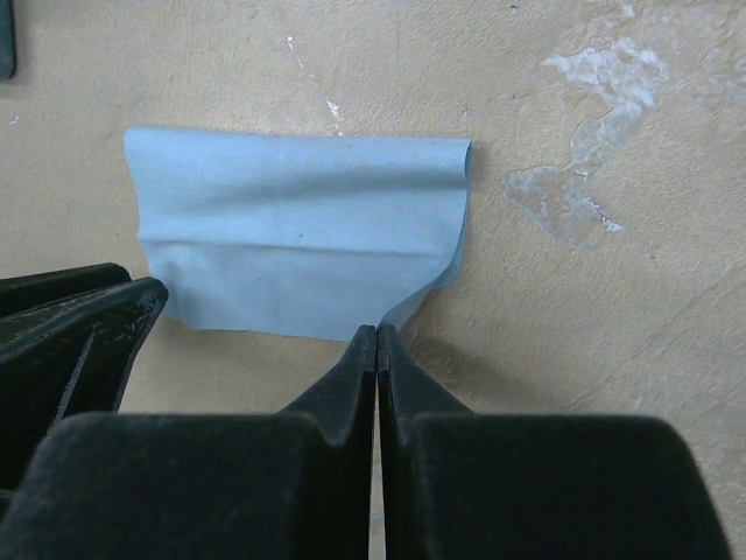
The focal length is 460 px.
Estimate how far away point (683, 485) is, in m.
0.03
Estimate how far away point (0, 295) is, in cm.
13.8
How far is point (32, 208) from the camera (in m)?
0.21
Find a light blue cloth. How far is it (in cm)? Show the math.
Location: (301, 236)
Endpoints: (290, 334), (298, 136)
Apparent size = sqrt((298 - 290)**2 + (334 - 136)**2) = 198 px
True size ~ 7.6 cm
Distance from the camera = focal length * true size / apparent size = 460 * 7.6 / 198 = 17.7 cm
